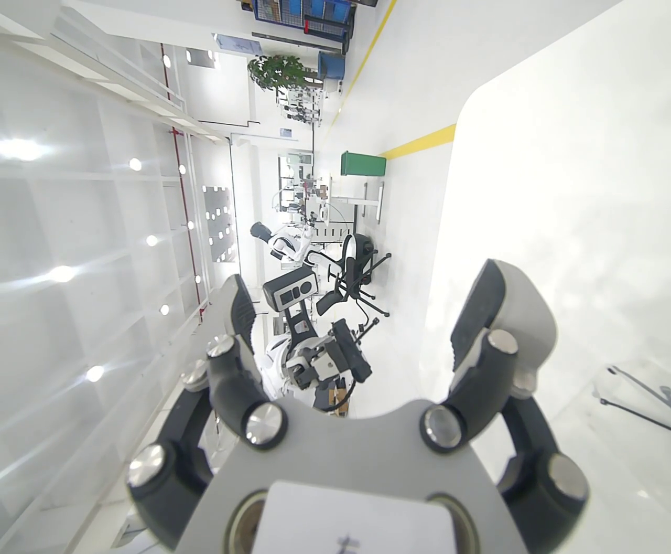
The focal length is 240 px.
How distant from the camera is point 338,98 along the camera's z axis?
4875 millimetres

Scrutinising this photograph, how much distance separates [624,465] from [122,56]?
22.930ft

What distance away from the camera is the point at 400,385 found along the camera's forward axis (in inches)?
88.23

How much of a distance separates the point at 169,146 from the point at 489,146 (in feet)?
25.788

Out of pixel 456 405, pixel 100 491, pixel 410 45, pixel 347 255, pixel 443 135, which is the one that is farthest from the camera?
pixel 100 491

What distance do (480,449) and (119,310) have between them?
6.078 m

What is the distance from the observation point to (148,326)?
4935 millimetres

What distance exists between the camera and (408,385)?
2.062 meters

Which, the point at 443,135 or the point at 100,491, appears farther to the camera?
the point at 100,491

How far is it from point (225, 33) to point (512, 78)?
17.316ft

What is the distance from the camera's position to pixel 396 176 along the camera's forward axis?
2.344m

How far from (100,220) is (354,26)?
541.0cm

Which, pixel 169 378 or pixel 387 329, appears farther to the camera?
pixel 169 378

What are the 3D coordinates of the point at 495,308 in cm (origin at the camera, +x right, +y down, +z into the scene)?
(4.7, 1.7, 7.8)

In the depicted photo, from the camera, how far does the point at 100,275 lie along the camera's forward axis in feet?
13.174

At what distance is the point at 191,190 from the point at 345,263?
606.0cm

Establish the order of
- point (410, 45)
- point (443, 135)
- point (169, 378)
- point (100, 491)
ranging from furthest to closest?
point (169, 378) → point (100, 491) → point (410, 45) → point (443, 135)

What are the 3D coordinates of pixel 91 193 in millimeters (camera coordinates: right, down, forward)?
(-4425, -1096, 3914)

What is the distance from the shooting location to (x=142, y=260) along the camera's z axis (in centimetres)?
492.7

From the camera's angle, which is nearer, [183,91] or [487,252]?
[487,252]

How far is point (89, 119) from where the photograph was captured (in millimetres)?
3911

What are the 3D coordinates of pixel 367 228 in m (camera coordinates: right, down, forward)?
(0.161, -0.422, 3.277)

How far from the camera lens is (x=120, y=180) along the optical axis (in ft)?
14.609
